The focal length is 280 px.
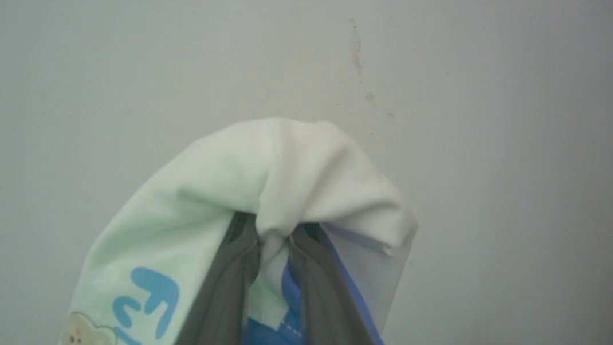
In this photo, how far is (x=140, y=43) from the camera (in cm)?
37.4

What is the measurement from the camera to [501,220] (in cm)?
58.4

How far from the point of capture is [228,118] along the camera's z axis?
16.45 inches

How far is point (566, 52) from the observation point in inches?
22.16

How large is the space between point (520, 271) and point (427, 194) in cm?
30.0

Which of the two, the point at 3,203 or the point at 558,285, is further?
the point at 558,285

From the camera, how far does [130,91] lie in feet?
1.24

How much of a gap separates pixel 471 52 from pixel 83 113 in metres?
0.64

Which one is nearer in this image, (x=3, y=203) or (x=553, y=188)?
(x=3, y=203)

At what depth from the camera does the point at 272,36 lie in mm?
422

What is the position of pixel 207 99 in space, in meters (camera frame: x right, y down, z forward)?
(-0.148, -0.109, 0.408)

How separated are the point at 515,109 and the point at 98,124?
2.349 feet

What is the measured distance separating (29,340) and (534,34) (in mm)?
1019

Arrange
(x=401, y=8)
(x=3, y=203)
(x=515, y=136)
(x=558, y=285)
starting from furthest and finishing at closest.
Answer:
(x=558, y=285)
(x=515, y=136)
(x=401, y=8)
(x=3, y=203)

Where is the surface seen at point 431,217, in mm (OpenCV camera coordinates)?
(226, 82, 538)

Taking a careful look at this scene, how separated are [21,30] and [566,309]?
117.5 cm

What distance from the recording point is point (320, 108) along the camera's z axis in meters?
0.46

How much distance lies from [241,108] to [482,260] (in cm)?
54.8

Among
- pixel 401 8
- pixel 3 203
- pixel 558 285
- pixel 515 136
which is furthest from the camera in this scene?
pixel 558 285

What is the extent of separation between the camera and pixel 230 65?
0.41m

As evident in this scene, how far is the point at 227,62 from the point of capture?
1.345 ft

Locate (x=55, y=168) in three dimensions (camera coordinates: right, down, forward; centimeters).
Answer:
(-35.5, -0.5, 36.4)

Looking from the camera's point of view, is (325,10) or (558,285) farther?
(558,285)
